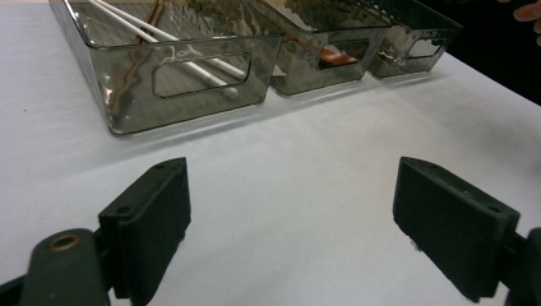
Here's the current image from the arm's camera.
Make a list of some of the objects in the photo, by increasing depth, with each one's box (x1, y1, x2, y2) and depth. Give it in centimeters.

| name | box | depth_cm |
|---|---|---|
| transparent gray plastic bin | [50, 0, 283, 134] | 21.8 |
| transparent gray plastic bin | [253, 0, 389, 94] | 28.0 |
| white stick | [88, 0, 239, 99] | 29.0 |
| white stick | [92, 0, 246, 79] | 30.8 |
| transparent gray plastic bin | [369, 0, 462, 78] | 37.2 |

